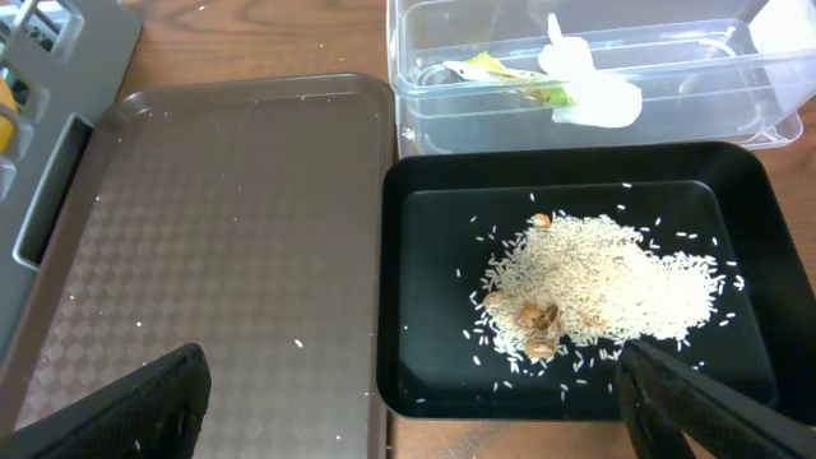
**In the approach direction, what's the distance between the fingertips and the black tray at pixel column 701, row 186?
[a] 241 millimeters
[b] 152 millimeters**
[a] 241 millimeters

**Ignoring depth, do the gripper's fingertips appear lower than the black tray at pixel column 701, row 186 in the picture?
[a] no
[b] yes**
[b] yes

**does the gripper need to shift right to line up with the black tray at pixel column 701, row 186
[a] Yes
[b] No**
[a] Yes

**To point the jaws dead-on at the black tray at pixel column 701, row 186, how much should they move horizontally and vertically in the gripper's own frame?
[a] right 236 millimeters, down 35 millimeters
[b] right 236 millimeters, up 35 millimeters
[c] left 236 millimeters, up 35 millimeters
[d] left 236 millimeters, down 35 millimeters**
[a] right 236 millimeters, down 35 millimeters

